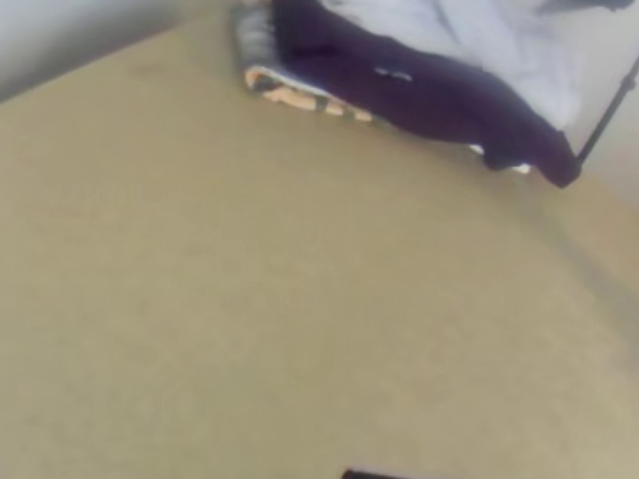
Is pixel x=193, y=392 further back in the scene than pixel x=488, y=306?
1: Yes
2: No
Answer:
2: No
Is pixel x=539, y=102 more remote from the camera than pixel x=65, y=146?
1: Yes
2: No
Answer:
1: Yes
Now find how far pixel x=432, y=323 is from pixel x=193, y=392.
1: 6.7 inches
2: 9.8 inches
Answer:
1: 6.7 inches
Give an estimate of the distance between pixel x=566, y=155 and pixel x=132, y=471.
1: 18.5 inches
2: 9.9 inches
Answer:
1: 18.5 inches
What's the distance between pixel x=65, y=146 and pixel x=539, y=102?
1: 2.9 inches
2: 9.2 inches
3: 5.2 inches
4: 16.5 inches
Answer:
4: 16.5 inches
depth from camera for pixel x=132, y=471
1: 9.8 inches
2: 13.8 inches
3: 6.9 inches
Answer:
1: 9.8 inches
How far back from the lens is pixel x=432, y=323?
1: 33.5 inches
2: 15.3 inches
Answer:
2: 15.3 inches
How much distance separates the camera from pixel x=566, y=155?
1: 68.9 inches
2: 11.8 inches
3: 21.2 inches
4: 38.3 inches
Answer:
3: 21.2 inches
